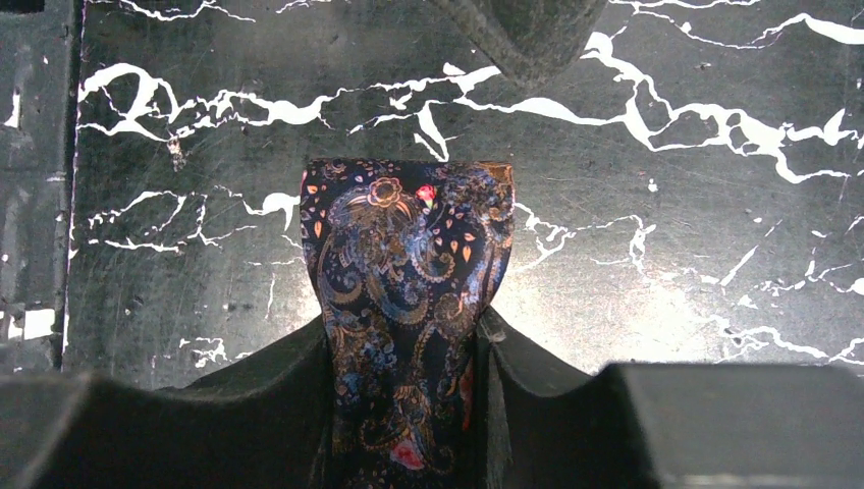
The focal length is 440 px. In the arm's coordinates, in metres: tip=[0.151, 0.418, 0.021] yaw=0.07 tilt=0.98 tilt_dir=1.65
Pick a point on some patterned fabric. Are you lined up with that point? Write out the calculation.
Patterned fabric: pixel (406, 221)
Spot straight below the gripper: (409, 301)
Gap right in the picture: about 0.001 m
Gap up in the picture: about 0.020 m
Picture right, in the arm's axes = (cos(yaw), sin(yaw)) = (cos(0.07), sin(0.07)) = (0.998, 0.070)
Picture up, in the arm's axes = (-sin(yaw), cos(yaw)) = (-0.070, 0.998)
Move = gap right * picture right + gap up * picture up = 0.001 * (0.998, 0.070) + 0.020 * (-0.070, 0.998) = (0.000, 0.020) m
New position = tip + move = (0.151, 0.418) + (0.000, 0.020) = (0.151, 0.438) m
Length of the move = sqrt(0.000^2 + 0.020^2) = 0.02000 m
Lined up (within 0.02 m)? 0.02000 >= 0.02, so no
